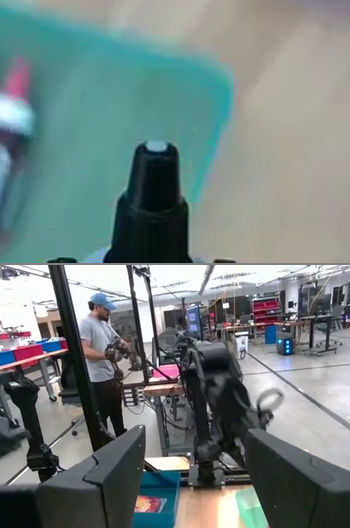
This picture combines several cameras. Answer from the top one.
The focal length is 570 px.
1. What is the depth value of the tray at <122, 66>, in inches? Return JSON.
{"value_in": 13.6}
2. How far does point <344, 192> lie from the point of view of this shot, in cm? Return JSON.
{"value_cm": 33.4}
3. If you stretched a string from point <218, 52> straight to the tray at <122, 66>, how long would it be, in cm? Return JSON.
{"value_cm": 5.7}
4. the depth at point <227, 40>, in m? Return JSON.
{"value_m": 0.342}
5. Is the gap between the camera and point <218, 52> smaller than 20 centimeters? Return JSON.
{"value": false}
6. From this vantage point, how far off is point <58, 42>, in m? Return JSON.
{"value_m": 0.349}
